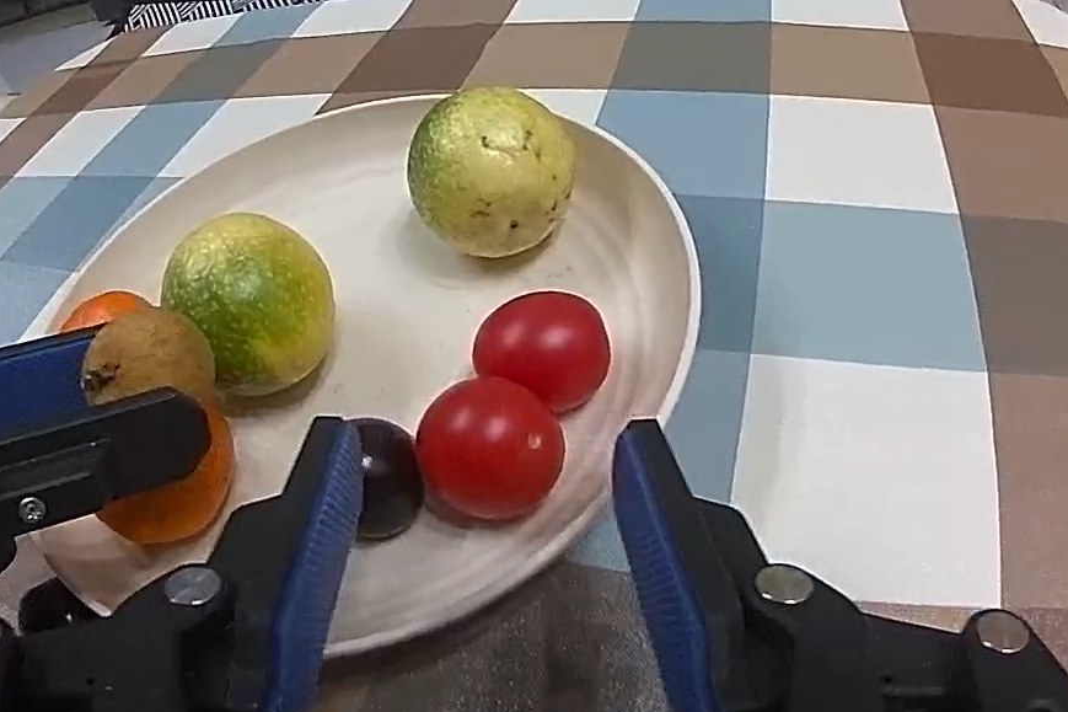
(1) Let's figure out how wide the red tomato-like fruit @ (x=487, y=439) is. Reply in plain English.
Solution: About 30 mm, judging by the image.
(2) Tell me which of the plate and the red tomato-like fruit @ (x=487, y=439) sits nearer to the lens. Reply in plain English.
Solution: The red tomato-like fruit is nearer.
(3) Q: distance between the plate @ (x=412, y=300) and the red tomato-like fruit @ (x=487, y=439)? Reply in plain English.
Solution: About 83 mm apart.
